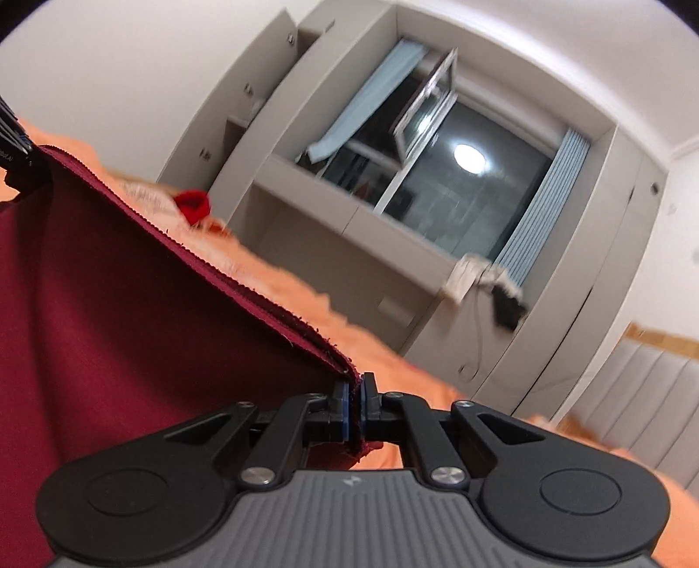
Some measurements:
Q1. Depth estimate for the surface at (494, 253), please. I need it in centimetres. Digits only.
A1. 246

Q2. Depth estimate for the surface at (488, 247), please. I need it in centimetres. Digits only.
A2. 247

Q3. Depth estimate for the surface at (456, 337), please. I need it in centimetres. Digits only.
A3. 170

